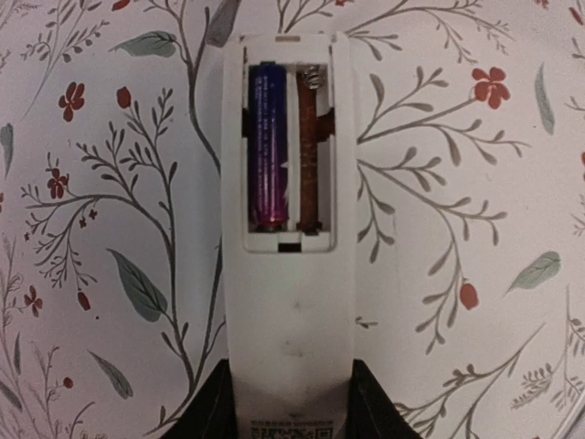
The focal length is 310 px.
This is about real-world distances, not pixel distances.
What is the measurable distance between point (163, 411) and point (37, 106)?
14.6 cm

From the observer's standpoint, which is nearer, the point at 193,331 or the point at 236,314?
the point at 236,314

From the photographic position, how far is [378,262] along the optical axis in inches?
3.85

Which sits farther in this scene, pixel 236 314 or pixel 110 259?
pixel 110 259

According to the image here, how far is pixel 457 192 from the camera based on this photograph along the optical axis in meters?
0.095

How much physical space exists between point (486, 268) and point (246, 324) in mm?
84

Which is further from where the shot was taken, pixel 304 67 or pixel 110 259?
pixel 110 259

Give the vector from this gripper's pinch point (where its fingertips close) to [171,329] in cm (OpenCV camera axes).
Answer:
(-4.4, -1.0, 0.9)

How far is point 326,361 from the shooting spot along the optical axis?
7.9cm

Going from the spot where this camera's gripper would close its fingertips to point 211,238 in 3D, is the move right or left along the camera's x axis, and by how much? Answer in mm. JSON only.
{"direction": "left", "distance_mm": 26}

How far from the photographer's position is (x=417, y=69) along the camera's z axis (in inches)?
3.75

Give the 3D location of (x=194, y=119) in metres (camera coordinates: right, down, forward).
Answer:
(-0.033, -0.033, 0.101)

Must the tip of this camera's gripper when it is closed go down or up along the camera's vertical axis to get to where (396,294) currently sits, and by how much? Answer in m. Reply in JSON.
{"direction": "up", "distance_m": 0.025}

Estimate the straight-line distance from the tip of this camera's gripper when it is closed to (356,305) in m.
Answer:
0.032

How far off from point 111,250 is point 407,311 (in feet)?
0.356

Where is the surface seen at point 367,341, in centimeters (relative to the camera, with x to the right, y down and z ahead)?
(2.7, 4.3, 9.8)

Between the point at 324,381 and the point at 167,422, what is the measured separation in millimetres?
78

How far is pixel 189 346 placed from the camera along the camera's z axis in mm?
103

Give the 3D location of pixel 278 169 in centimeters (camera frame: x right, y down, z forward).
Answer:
(-0.3, -1.2, 7.9)

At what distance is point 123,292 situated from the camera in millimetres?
104

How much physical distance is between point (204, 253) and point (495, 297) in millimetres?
106

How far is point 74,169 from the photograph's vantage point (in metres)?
0.105

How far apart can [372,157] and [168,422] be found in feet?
0.431

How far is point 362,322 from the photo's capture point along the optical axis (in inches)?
3.88

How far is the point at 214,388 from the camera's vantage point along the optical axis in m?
0.075
